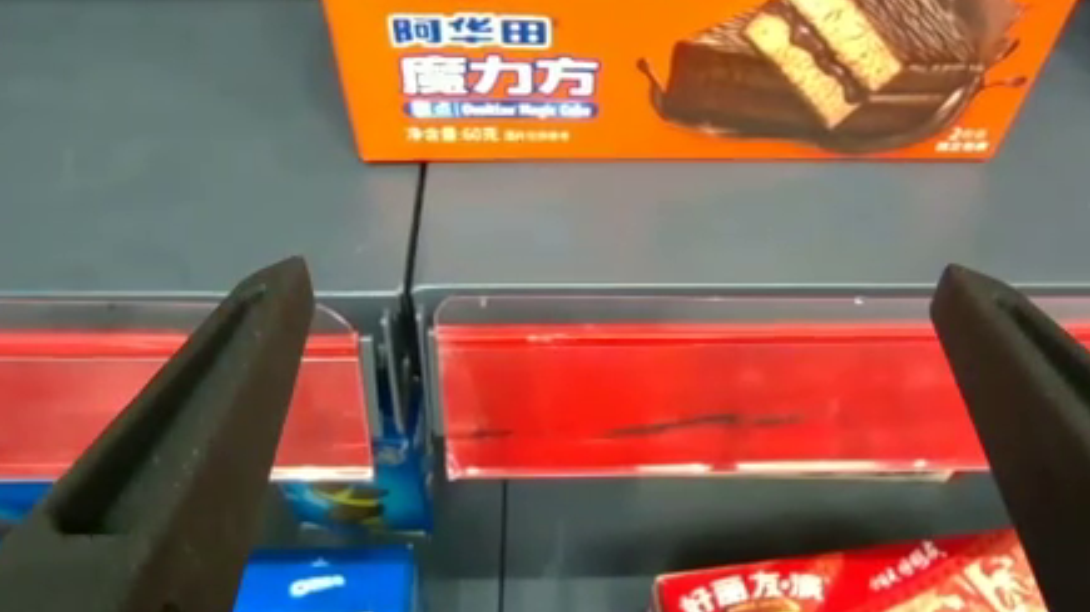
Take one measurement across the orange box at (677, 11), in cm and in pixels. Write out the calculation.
Actual size ≈ 16.6 cm
Edge pixels: (329, 11), (1068, 11)
Apparent size = 1068 − 329 = 739 px
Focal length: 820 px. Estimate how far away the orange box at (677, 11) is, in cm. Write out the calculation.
Distance = focal length × actual size / apparent size = 820 × 16.6 / 739 = 18.4 cm
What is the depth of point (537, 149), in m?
0.21
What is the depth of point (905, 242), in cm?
20.2
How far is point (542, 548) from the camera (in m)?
0.54
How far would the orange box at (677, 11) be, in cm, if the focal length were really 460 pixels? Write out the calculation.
Distance = focal length × actual size / apparent size = 460 × 16.6 / 739 = 10.3 cm
